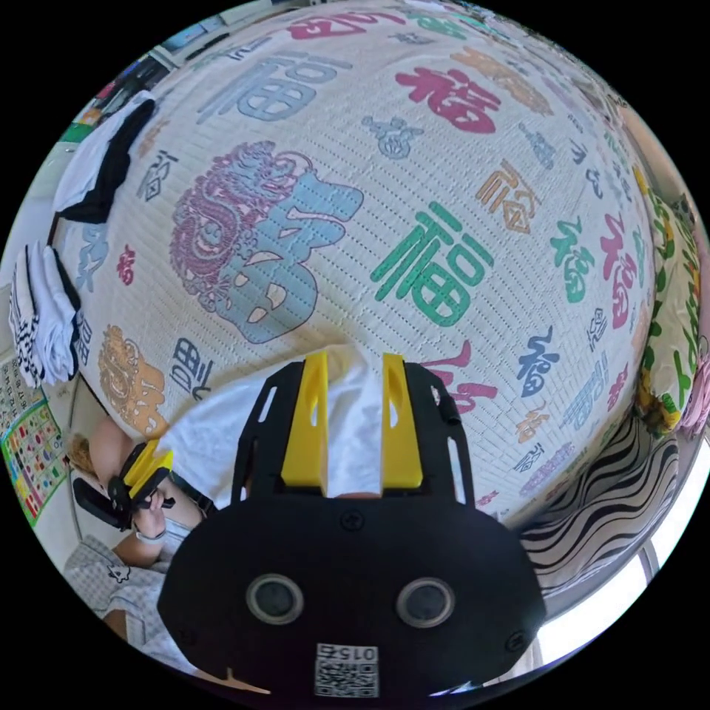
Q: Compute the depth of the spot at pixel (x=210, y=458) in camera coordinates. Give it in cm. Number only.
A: 27.4
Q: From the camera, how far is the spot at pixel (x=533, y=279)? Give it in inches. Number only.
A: 7.5
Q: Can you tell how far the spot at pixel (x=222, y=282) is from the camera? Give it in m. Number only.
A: 0.186
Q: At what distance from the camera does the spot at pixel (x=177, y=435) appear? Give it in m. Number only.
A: 0.258
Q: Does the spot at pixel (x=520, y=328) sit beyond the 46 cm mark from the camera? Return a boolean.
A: false
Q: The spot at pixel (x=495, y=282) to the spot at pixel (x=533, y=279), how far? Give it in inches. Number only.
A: 2.5
